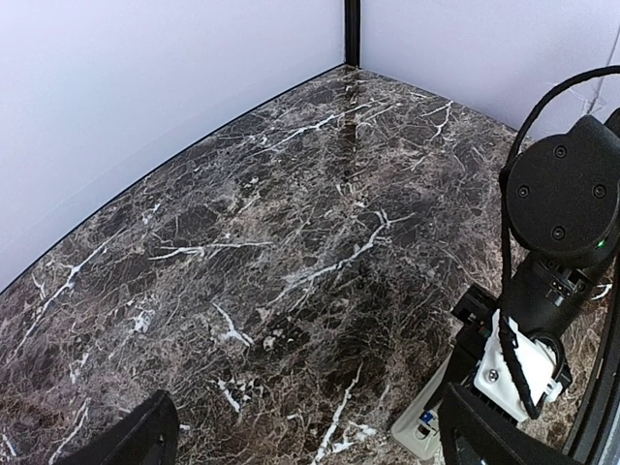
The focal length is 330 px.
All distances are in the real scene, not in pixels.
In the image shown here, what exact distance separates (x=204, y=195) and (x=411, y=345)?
0.36 meters

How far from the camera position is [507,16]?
48.6cm

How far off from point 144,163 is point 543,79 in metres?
0.81

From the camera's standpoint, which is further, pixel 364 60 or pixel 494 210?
pixel 364 60

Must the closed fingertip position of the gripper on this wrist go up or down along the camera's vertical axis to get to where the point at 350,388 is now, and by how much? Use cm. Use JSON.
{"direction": "down", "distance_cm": 9.7}

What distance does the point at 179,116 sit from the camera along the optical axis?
1.827 ft

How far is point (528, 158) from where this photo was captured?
5.23 inches

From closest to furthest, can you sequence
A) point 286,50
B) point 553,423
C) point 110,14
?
point 553,423 → point 110,14 → point 286,50

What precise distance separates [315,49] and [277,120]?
26.7cm

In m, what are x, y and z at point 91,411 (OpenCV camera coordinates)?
(-0.237, 0.199, 0.285)

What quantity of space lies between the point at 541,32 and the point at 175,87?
28.02 inches

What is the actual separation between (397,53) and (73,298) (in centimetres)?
86.1

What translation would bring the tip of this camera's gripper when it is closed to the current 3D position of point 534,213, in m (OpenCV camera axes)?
(0.104, -0.063, 0.035)

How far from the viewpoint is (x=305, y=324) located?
347mm

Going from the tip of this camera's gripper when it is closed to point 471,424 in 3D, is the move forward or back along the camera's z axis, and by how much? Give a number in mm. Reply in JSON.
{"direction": "back", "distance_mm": 22}

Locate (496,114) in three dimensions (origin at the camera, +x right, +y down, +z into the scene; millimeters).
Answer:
(446, -273, 640)

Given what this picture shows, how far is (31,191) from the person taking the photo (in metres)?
0.40

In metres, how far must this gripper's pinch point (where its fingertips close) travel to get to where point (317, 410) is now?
0.23

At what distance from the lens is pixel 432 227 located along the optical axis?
416mm

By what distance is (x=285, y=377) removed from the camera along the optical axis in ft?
1.02

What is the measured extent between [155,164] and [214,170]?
13.8 cm

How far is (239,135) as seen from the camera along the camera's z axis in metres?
0.58

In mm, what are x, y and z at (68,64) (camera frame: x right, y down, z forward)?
(-341, -247, 359)

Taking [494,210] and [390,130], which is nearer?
[494,210]

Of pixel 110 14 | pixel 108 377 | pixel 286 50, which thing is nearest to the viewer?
pixel 108 377

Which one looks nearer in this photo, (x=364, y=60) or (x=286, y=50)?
(x=286, y=50)

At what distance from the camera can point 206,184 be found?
1.648 ft
